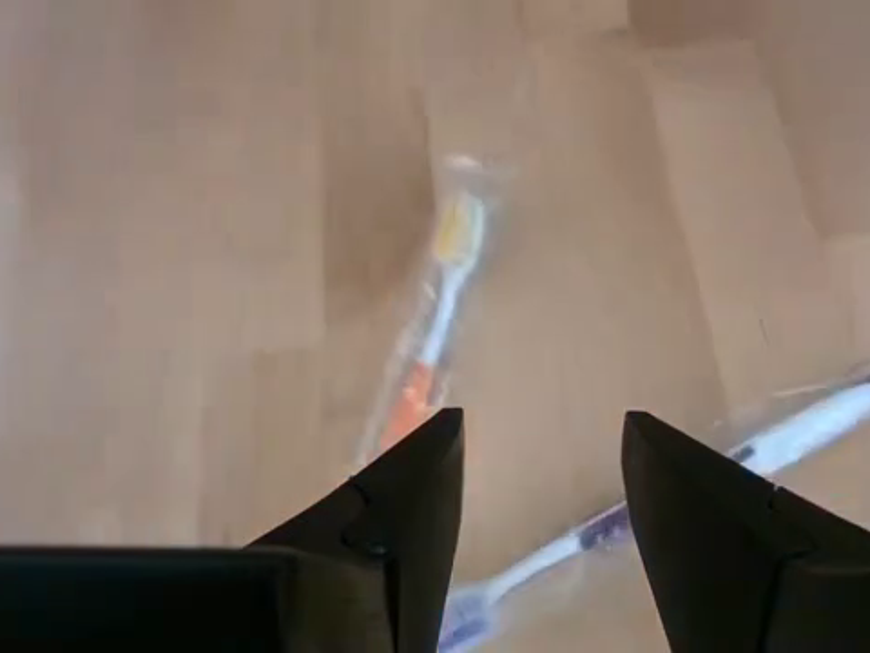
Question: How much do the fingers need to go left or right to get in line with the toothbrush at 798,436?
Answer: right: 9.2 centimetres

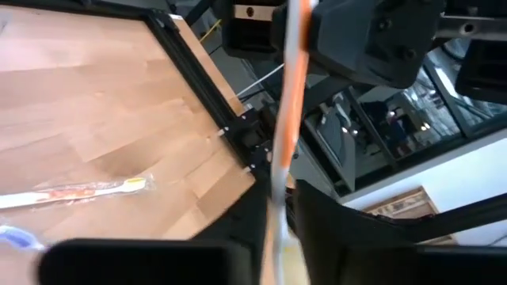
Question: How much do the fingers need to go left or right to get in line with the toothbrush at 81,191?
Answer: left: 22.5 centimetres

